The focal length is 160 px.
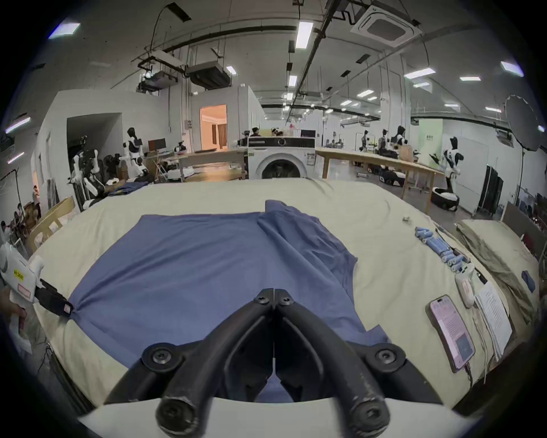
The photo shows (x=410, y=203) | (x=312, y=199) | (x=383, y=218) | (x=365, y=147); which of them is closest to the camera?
(x=383, y=218)

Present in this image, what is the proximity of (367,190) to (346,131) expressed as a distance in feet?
24.225

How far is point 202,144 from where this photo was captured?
5701 millimetres

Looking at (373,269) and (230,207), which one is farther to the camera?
(230,207)

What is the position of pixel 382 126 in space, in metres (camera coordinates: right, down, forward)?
(4.239, -3.588, 4.676)

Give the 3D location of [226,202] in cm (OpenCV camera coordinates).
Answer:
(-18.5, -6.6, 61.6)

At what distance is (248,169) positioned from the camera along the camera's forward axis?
4.543 ft

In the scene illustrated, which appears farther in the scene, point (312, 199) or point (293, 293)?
point (312, 199)

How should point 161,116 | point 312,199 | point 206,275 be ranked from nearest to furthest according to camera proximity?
point 206,275 < point 312,199 < point 161,116

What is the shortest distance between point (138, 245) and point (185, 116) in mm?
6548

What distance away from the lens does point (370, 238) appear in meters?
0.392

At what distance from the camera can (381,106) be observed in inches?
173.48

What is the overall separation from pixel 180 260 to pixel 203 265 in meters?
0.058

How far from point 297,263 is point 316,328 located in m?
0.230

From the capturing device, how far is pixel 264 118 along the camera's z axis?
22.812 feet

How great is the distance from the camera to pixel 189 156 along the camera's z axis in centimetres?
142.4

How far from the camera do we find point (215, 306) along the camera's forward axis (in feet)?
0.737

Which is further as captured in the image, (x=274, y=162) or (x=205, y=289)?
(x=274, y=162)

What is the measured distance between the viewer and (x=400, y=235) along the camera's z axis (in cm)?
39.7

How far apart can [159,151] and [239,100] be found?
3427mm

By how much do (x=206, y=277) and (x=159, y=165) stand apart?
4859mm

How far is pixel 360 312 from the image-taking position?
0.209 meters

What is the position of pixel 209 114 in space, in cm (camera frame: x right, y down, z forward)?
(-264.7, -431.8, 544.4)
